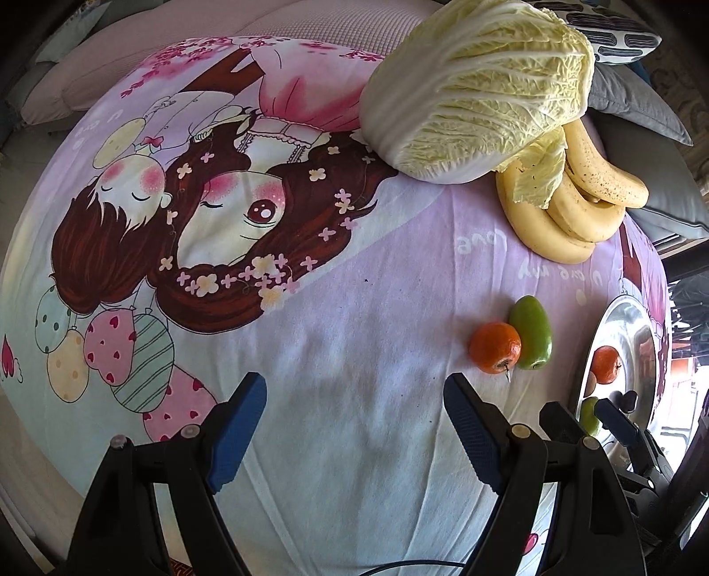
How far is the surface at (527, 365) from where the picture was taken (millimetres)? 191 millimetres or so.
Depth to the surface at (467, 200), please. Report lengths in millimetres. The depth is 225 millimetres.
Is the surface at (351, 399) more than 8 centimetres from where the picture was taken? yes
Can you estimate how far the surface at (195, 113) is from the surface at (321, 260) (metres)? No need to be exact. Estimated: 0.21 metres.
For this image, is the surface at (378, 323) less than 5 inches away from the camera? no
